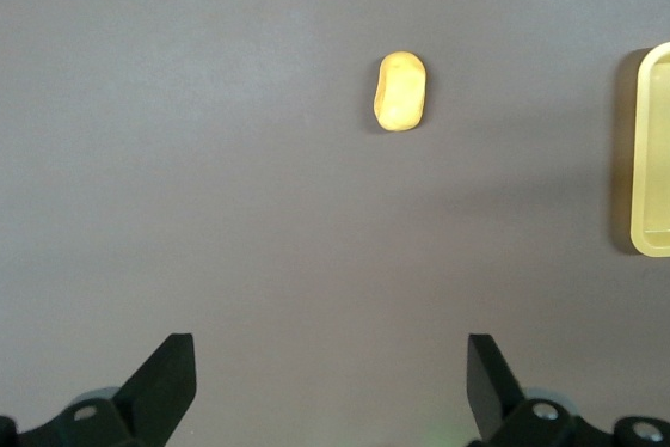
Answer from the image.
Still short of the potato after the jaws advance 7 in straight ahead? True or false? true
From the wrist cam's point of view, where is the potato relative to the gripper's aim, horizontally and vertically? 2.1 in right; 5.6 in up
